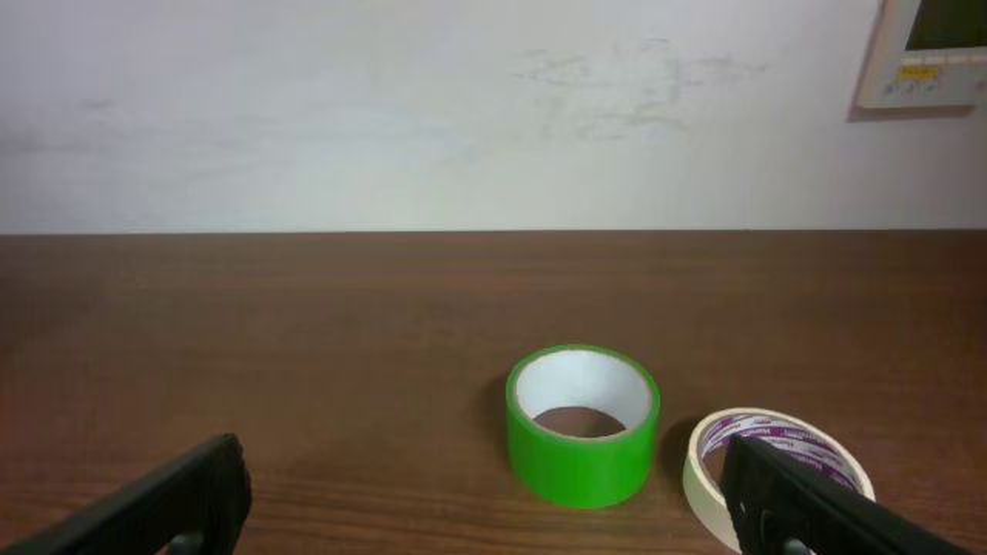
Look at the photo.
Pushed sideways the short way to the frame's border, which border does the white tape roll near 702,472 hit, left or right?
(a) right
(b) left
a
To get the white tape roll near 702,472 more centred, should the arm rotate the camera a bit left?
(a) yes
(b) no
b
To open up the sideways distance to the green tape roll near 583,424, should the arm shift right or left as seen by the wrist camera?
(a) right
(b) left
b
